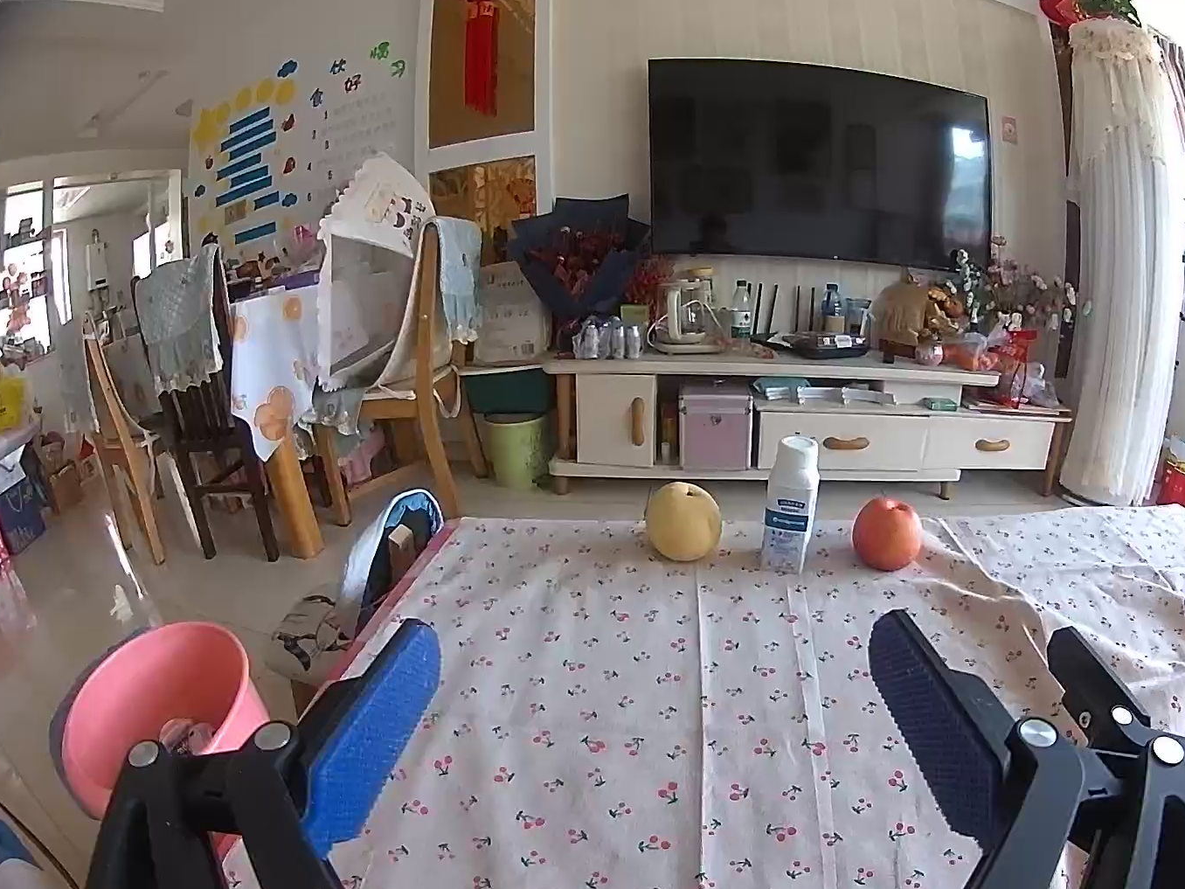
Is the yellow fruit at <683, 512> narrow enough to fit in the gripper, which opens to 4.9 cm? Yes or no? no
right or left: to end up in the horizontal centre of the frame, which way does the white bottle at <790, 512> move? left
